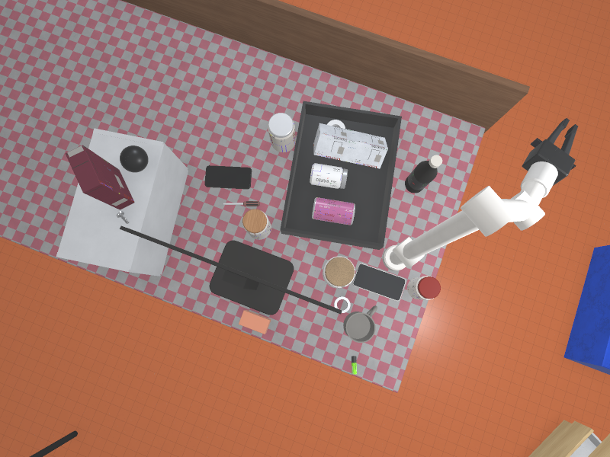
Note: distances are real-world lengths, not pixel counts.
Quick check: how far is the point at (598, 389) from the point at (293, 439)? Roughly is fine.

151 cm

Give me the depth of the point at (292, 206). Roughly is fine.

133 cm

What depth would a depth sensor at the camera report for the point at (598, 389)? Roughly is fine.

211 cm

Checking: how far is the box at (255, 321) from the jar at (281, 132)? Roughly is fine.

54 cm

